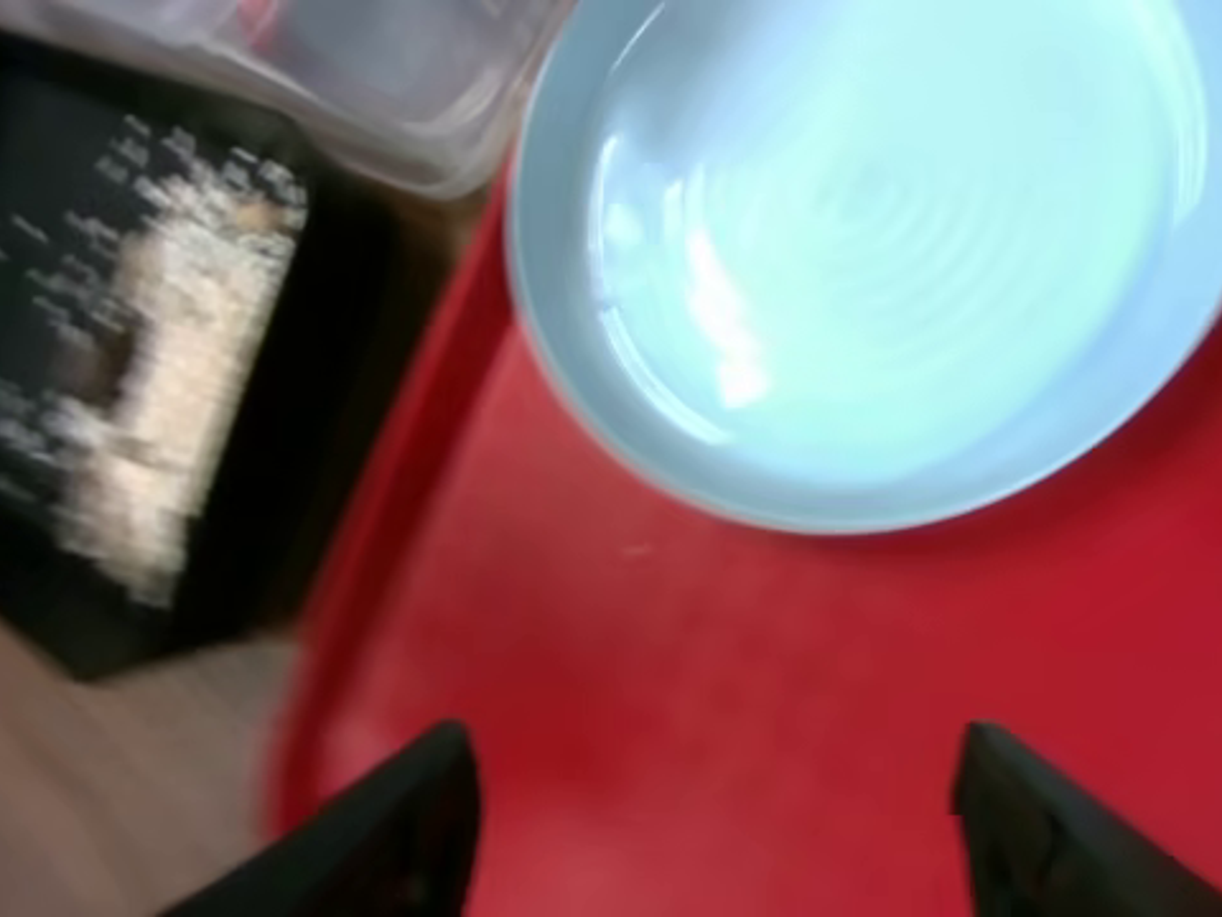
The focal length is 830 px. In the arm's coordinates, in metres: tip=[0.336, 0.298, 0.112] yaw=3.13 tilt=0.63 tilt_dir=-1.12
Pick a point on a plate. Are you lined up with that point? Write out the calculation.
Plate: at (887, 215)
Spot straight below the gripper: (866, 654)
Error right in the image ≈ 0.008 m
Error up in the image ≈ 0.112 m
Image right, in the arm's axes = (cos(yaw), sin(yaw)) = (cos(3.13), sin(3.13)) = (-1.000, 0.012)
Image up, in the arm's axes = (-sin(yaw), cos(yaw)) = (-0.012, -1.000)
Move = error right × image right + error up × image up = 0.008 × (-1.000, 0.012) + 0.112 × (-0.012, -1.000) = (-0.009, -0.112) m
New position = tip + move = (0.336, 0.298) + (-0.009, -0.112) = (0.327, 0.186) m
Length of the move = √((-0.009)² + (-0.112)²) = 0.112 m
Lined up (within 0.02 m)? 0.112 ≥ 0.02, so no
